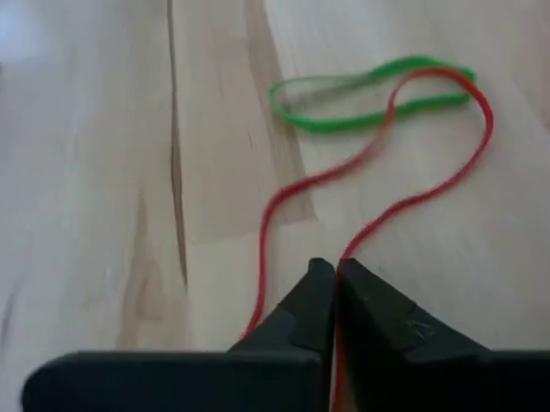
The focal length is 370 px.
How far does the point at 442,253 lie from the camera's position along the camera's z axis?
108mm

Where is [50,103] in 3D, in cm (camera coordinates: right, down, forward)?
(-9.2, -4.2, 16.0)

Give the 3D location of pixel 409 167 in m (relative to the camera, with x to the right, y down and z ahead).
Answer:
(0.046, -0.013, 0.123)

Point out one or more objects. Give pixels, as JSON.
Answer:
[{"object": "red rubber band", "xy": [435, 188]}, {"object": "green rubber band", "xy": [327, 115]}]

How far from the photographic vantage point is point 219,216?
0.124 m

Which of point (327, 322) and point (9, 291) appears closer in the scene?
point (327, 322)

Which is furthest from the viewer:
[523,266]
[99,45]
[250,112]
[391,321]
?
[99,45]

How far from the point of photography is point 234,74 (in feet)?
0.508

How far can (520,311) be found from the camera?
0.319 feet

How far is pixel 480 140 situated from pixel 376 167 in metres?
0.039

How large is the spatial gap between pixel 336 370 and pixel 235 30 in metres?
0.146

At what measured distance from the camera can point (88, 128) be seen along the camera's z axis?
0.151 m

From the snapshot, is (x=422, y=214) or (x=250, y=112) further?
(x=250, y=112)

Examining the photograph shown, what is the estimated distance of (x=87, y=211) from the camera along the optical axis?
13.2 cm

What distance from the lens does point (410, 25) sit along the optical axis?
156 mm

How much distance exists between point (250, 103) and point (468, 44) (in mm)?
93

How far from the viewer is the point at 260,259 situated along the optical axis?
11.5cm

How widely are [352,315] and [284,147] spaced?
7.0 centimetres
